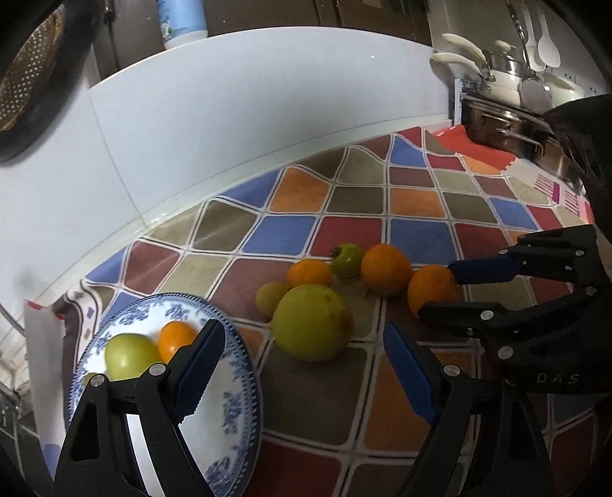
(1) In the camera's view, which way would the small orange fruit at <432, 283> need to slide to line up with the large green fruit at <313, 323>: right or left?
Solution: left
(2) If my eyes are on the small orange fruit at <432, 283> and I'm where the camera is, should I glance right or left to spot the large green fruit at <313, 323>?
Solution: left
